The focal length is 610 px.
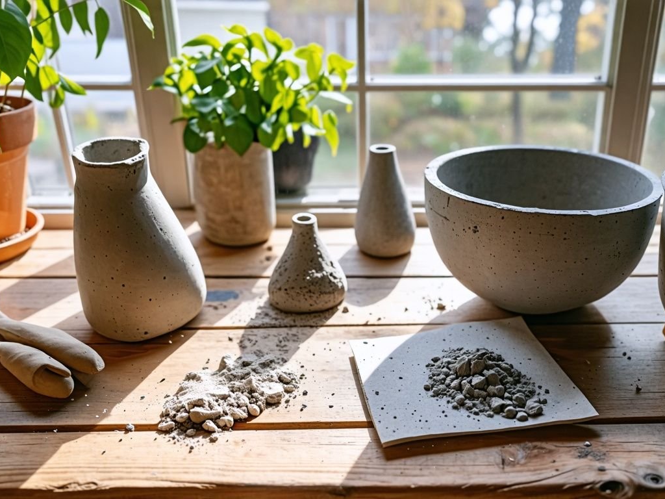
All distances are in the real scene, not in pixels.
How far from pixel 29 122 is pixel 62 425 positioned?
53 centimetres

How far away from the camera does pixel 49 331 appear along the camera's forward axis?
75 cm

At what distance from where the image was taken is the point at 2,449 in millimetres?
631

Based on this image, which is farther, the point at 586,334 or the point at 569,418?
the point at 586,334

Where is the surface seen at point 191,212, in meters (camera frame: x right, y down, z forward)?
(-0.27, -0.07, 1.19)

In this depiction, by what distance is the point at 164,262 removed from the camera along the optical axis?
76cm

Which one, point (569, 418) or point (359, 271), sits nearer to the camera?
point (569, 418)

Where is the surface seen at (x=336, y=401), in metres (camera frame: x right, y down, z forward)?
(0.01, 0.17, 0.68)

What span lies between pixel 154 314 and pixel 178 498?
255 mm

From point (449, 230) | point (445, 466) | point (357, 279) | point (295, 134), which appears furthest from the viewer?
point (295, 134)

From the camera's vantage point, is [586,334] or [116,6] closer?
[586,334]

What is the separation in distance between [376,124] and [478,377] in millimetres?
613

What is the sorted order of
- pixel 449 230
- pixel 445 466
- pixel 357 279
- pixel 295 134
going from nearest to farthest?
pixel 445 466 < pixel 449 230 < pixel 357 279 < pixel 295 134

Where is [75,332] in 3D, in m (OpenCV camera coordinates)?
(-0.33, 0.11, 0.82)

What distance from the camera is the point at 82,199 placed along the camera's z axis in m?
0.74

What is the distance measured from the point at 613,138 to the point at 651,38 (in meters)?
0.18

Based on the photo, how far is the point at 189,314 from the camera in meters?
0.81

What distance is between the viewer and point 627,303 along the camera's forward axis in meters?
0.85

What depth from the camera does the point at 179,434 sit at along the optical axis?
0.64m

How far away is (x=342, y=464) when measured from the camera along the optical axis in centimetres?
59

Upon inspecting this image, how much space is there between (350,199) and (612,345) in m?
0.58

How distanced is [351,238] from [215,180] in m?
0.26

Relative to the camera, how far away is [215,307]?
2.88ft
